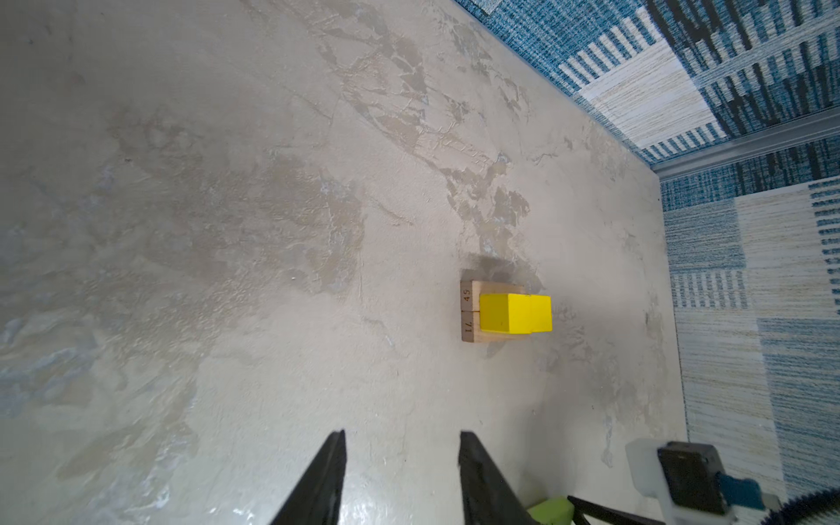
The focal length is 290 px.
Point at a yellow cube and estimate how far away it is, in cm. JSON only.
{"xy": [509, 312], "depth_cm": 23.2}
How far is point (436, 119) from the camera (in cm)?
27.8
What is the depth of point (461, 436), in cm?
9.4
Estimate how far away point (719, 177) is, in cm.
58.8
